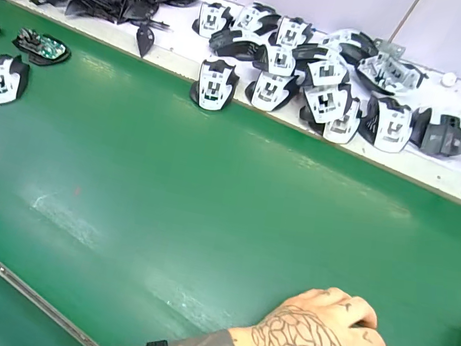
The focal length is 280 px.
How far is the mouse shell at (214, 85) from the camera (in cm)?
48.5
